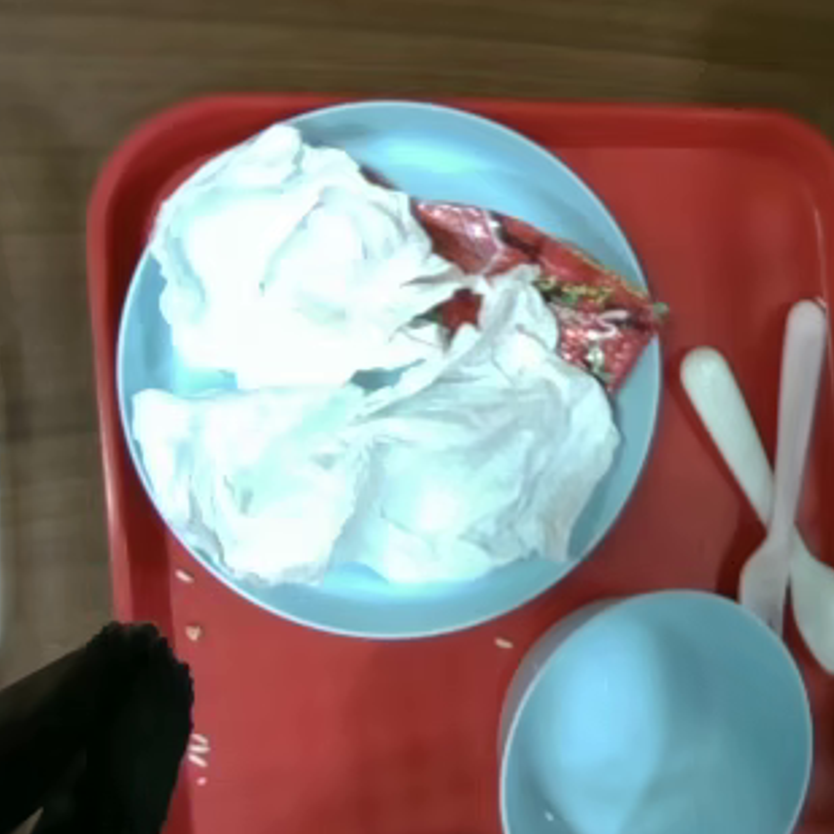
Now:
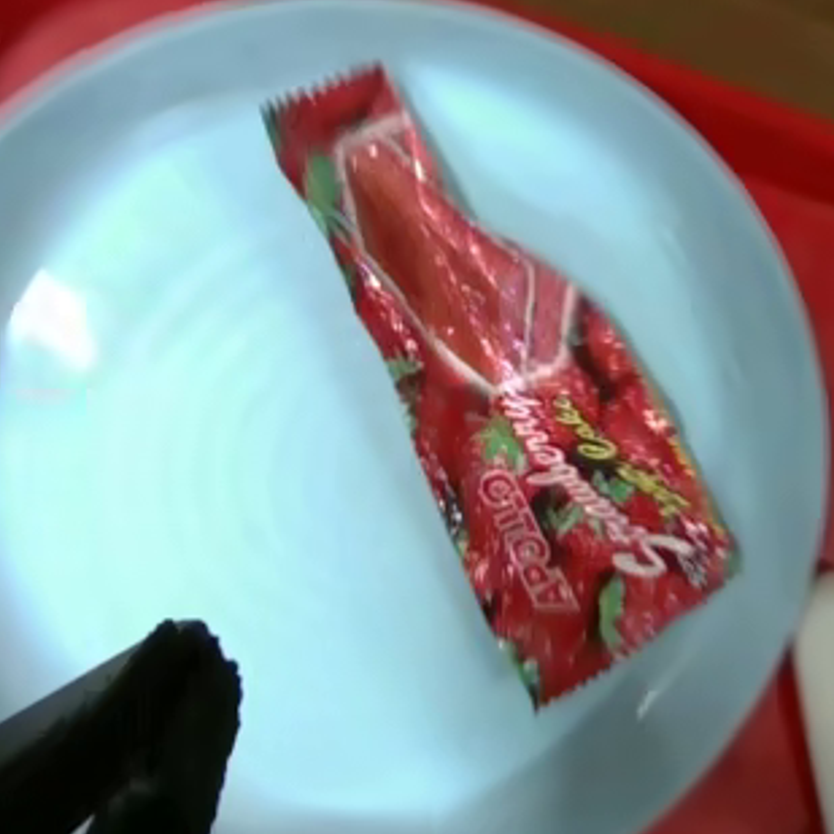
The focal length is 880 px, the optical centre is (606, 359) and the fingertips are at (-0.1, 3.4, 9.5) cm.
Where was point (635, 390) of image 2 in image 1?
[547, 245]
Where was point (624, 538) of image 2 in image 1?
[587, 322]
